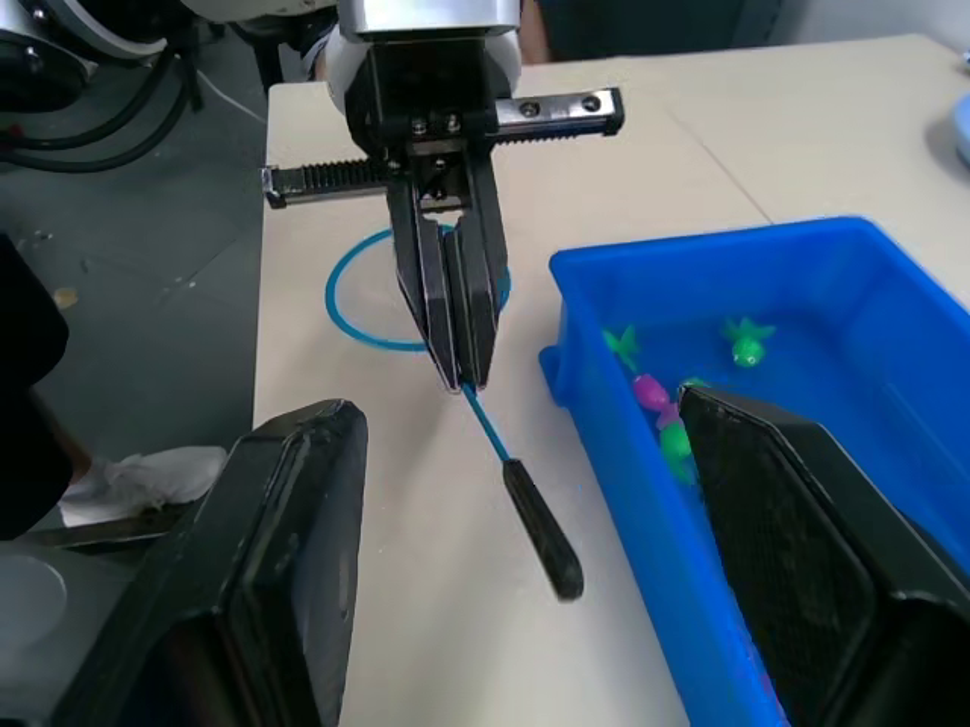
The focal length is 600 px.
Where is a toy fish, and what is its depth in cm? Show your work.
Pixel: (746, 333)
Endpoints: (724, 337), (765, 349)
Size in pixels = √((765 - 724)² + (349 - 337)²) = 43 px
Physical size ≈ 2.5 cm
Depth = focal length · physical size / size in pixels = 600 · 2.5 / 43 = 34.9 cm
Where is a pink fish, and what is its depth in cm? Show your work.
Pixel: (652, 394)
Endpoints: (637, 376), (671, 422)
Size in pixels = √((671 - 637)² + (422 - 376)²) = 57 px
Physical size ≈ 3.0 cm
Depth = focal length · physical size / size in pixels = 600 · 3.0 / 57 = 31.6 cm
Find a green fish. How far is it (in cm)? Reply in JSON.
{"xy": [625, 341], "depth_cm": 35.5}
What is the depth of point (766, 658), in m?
0.073
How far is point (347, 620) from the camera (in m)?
0.075
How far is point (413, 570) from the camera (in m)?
0.290
